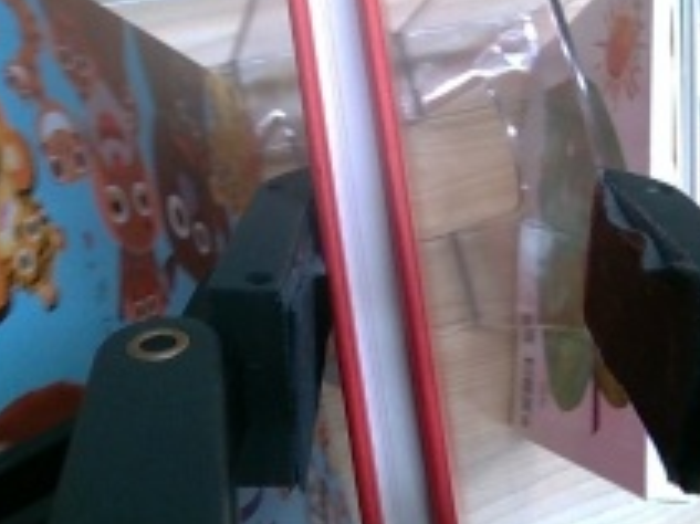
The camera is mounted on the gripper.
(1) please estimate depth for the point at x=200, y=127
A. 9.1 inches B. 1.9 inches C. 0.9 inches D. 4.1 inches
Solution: A
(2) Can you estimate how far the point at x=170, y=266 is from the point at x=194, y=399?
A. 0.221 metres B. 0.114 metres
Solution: B
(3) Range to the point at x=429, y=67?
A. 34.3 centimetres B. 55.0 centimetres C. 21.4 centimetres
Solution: A
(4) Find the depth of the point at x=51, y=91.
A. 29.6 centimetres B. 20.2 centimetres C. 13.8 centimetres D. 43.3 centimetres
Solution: C
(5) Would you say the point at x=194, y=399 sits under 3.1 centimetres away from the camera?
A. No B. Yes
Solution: A
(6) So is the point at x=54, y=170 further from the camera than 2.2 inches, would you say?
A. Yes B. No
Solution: A
